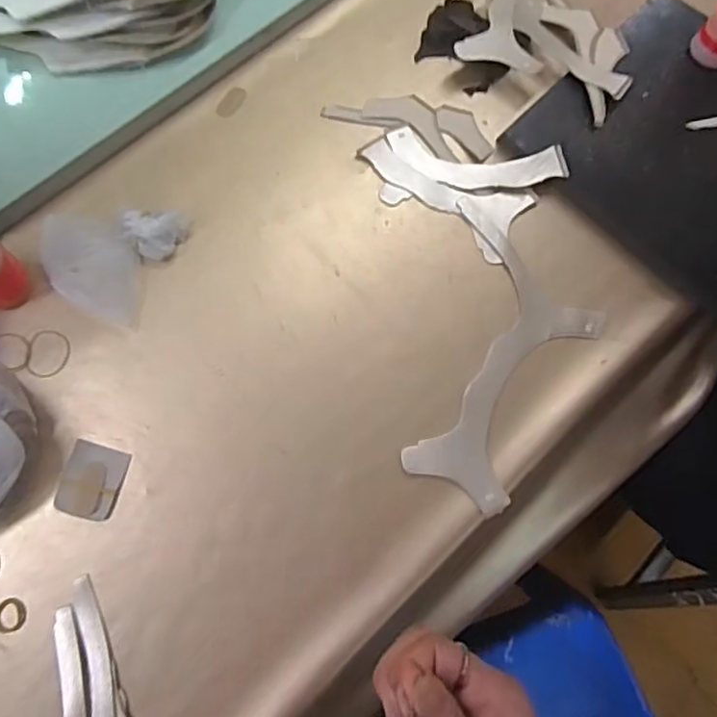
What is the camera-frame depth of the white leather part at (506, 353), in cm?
59.1
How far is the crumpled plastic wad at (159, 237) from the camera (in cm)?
62.2
